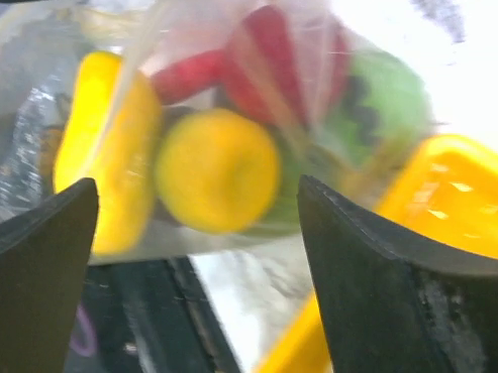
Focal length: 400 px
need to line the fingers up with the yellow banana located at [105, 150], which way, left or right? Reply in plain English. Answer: The answer is left.
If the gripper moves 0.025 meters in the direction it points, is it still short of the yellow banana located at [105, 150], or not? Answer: yep
